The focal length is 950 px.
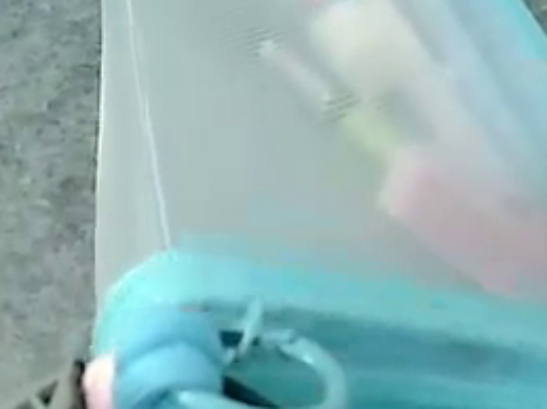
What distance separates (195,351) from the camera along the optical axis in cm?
11.2

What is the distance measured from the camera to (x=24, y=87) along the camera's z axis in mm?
293

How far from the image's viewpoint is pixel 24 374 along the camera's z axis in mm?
227

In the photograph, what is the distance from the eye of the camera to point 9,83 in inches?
11.56

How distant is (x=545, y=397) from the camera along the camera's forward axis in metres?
0.159

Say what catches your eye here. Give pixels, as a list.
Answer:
- blue ring [267, 386]
- stationery [383, 81]

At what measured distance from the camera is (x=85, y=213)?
25.9 cm

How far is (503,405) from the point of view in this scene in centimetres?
15.7

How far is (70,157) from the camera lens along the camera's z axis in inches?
10.76
